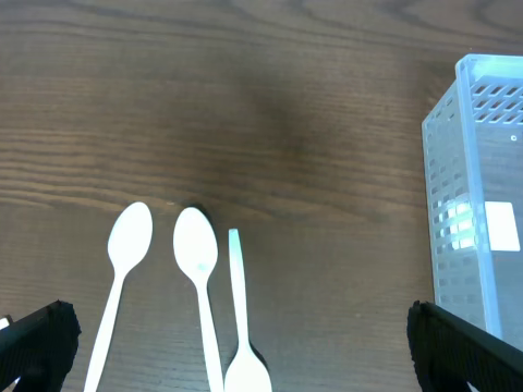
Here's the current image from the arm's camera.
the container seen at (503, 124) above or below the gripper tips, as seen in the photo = above
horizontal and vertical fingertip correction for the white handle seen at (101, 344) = left by 11.6 cm, then down by 17.2 cm
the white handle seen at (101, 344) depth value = 29.8 cm
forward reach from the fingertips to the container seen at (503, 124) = 27.1 cm
